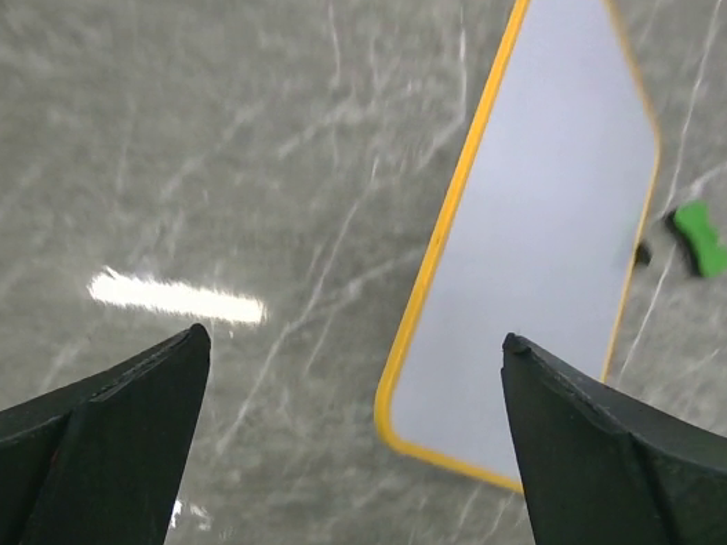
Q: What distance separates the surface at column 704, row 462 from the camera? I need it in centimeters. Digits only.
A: 6.4
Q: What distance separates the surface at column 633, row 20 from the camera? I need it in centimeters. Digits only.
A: 57.9
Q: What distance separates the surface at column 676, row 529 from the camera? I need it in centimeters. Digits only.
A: 6.2
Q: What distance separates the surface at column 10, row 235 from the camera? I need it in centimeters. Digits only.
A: 40.8
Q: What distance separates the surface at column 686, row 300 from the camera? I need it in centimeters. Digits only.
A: 51.9
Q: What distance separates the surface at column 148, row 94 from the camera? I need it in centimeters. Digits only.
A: 45.2
